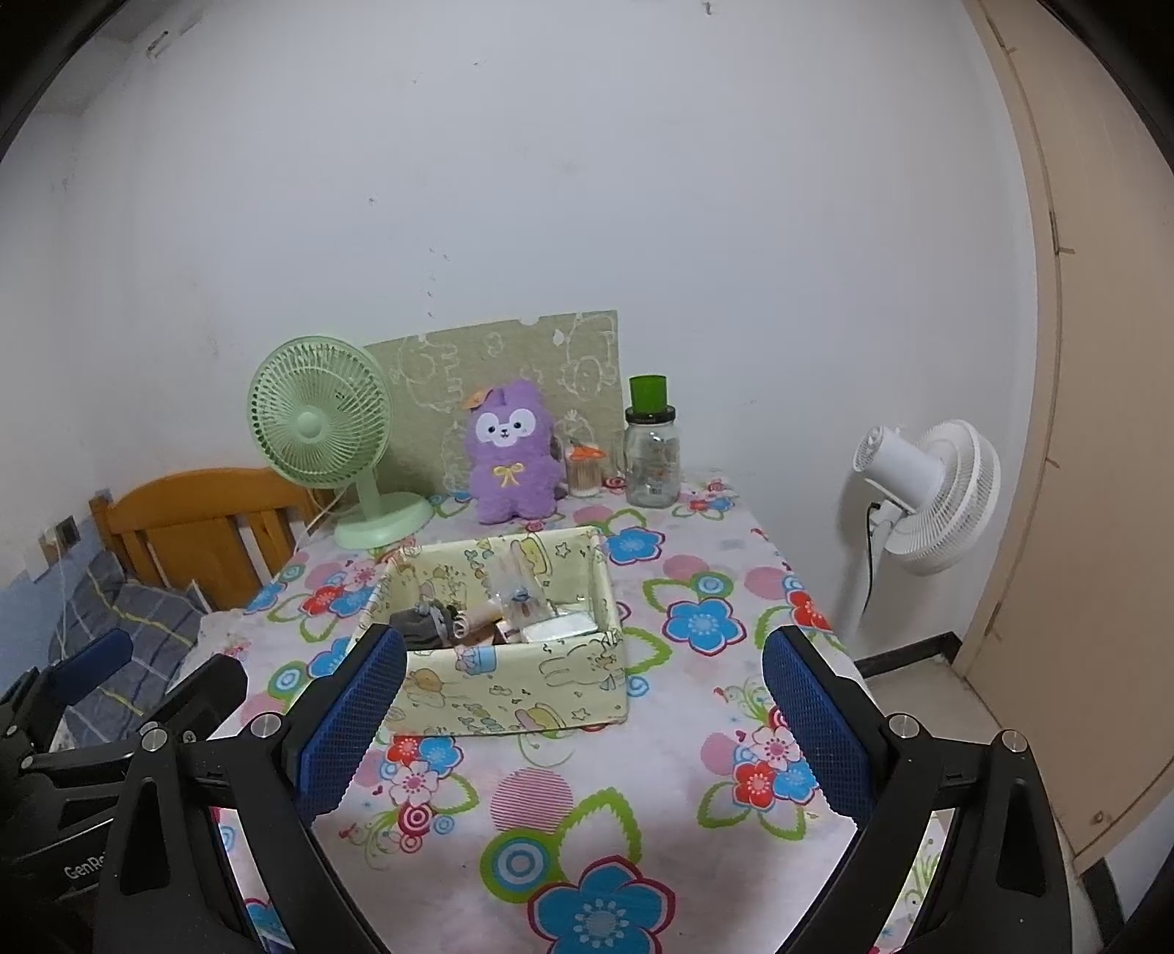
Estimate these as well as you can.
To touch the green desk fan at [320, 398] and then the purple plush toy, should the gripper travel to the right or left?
right
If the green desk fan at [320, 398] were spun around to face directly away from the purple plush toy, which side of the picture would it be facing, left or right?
left
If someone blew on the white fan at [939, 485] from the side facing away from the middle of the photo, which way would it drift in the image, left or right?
left
